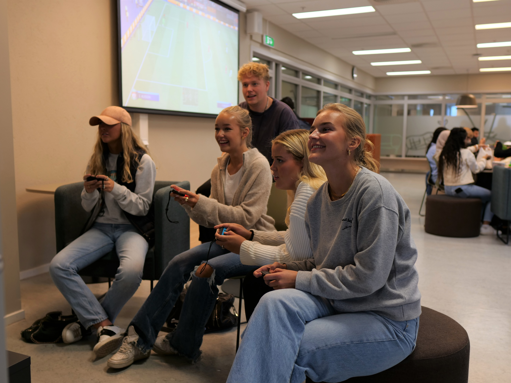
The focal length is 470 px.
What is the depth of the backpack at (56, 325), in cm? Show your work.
Endpoints: (20, 335), (90, 327)
Real size ~ 38.7 cm
Apparent size = sqrt((90 - 20)**2 + (335 - 327)**2) = 70 px
Depth = focal length * real size / apparent size = 470 * 38.7 / 70 = 259.8 cm
